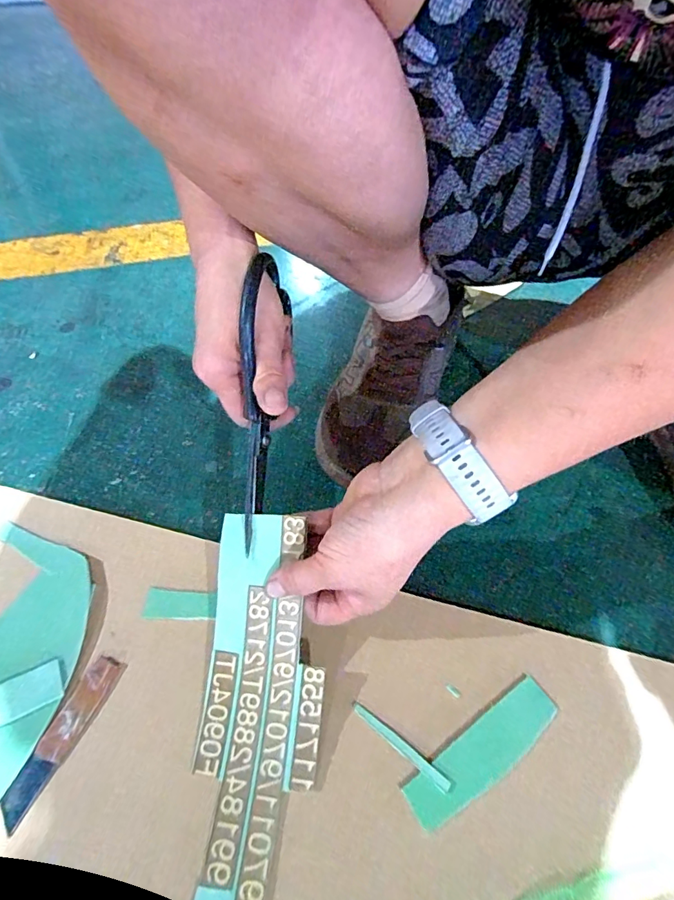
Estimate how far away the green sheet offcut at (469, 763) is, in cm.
28.0
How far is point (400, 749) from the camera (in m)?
0.280
